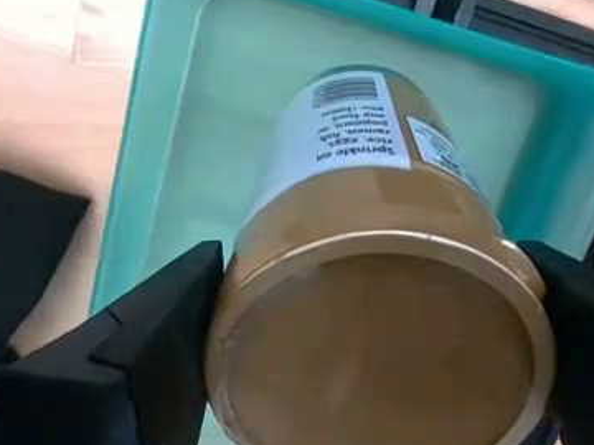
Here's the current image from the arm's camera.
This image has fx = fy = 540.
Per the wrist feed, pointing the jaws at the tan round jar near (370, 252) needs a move up.
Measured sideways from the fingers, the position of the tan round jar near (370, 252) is 0.3 centimeters left.
